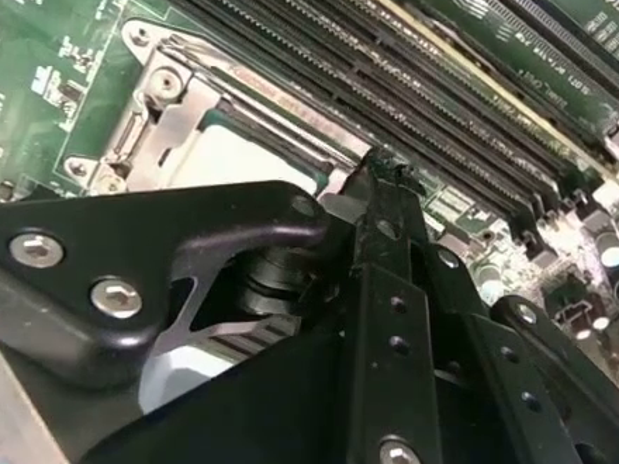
the surface at (414,83) → the surface at (300,172) length: 43 mm
camera depth of the surface at (414,83): 154 mm
camera range gap the surface at (453,266) over the surface at (275,377): 47 mm
the surface at (517,190) depth (from camera): 170 mm
the surface at (473,457) vs the surface at (497,175) closest: the surface at (473,457)
the surface at (300,172) distance from viewpoint: 171 mm
